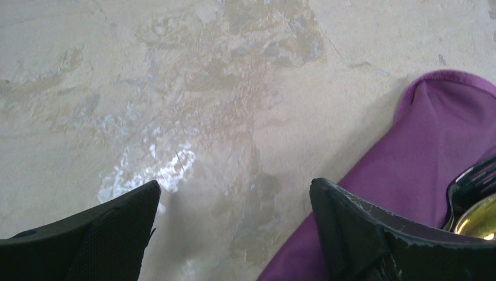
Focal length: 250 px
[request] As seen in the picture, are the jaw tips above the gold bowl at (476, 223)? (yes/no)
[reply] Yes.
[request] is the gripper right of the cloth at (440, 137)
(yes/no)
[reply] No.
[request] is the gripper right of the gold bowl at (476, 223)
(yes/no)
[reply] No.
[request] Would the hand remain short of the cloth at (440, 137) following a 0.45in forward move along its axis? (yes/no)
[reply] Yes.
